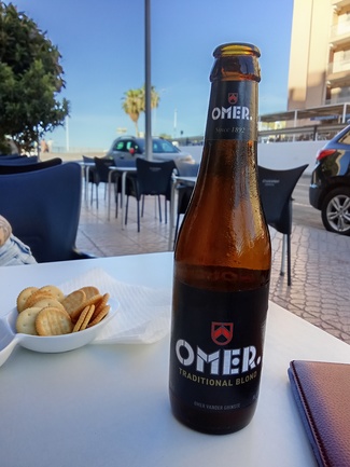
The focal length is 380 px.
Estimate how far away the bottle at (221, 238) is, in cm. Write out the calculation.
Endpoints: (235, 44), (216, 435)
True size ≈ 24.8 cm
Apparent size = √((235 − 216)² + (435 − 44)²) = 391 px
Distance from the camera = focal length × true size / apparent size = 380 × 24.8 / 391 = 24.1 cm
